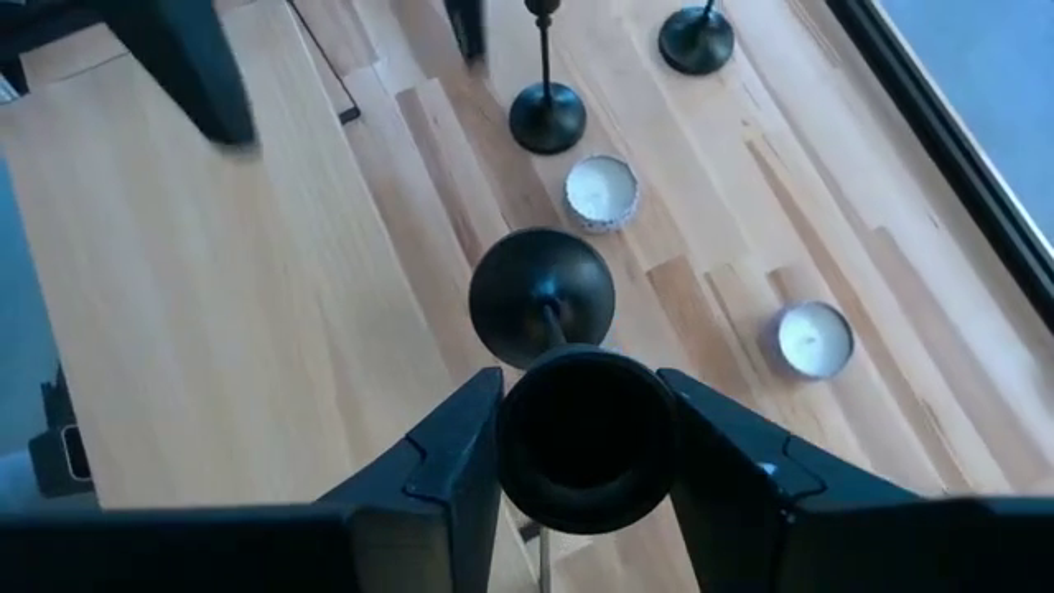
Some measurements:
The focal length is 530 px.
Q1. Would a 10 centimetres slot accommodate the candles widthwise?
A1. yes

